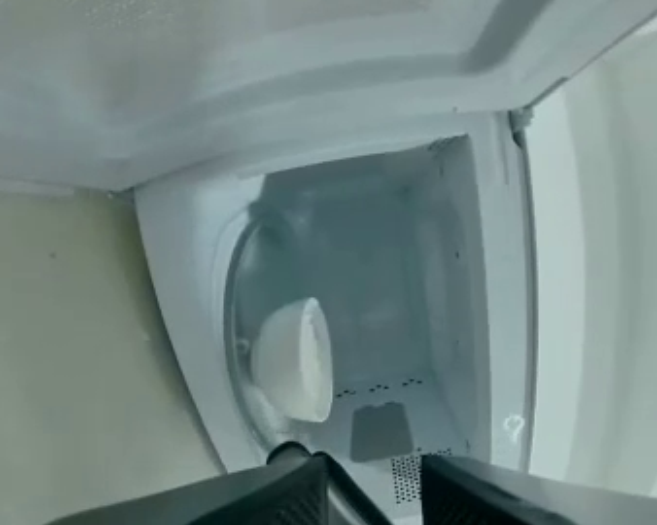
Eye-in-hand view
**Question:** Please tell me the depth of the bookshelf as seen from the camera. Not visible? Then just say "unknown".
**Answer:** unknown

